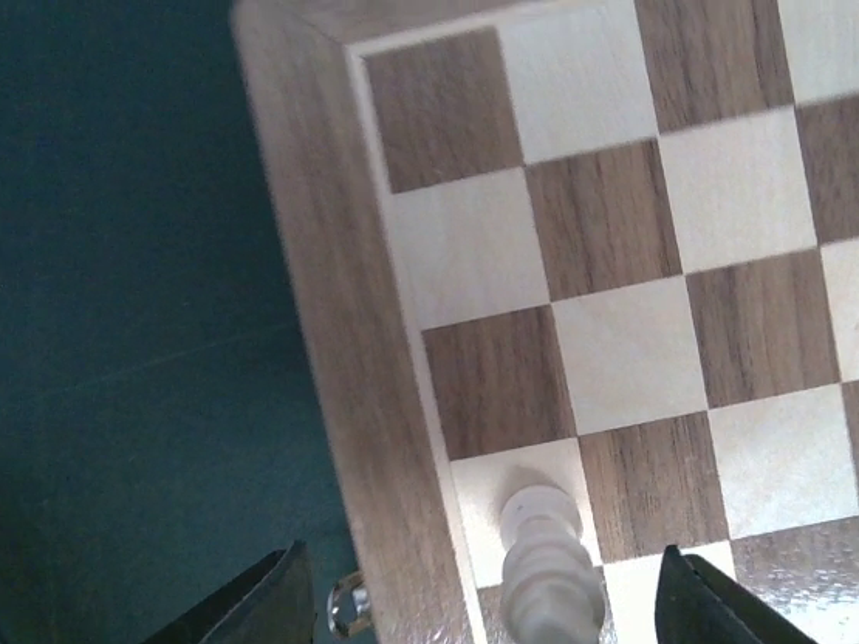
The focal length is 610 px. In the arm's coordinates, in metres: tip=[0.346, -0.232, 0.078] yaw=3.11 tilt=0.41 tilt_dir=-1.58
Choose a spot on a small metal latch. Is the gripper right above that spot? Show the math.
Small metal latch: at (352, 584)
Spot straight below the gripper: (487, 582)
Gap right in the image ≈ -0.035 m
Gap up in the image ≈ -0.022 m
Image right, in the arm's axes = (cos(yaw), sin(yaw)) = (cos(3.11), sin(3.11)) = (-1.000, 0.032)
Image up, in the arm's axes = (-sin(yaw), cos(yaw)) = (-0.032, -1.000)
Move = gap right × image right + gap up × image up = -0.035 × (-1.000, 0.032) + (-0.022) × (-0.032, -1.000) = (0.036, 0.021) m
Goal = tip + move = (0.346, -0.232) + (0.036, 0.021) = (0.382, -0.211) m
Length of the move = √(0.036² + 0.021²) = 0.042 m
Lined up (within 0.02 m)? 0.042 ≥ 0.02, so no
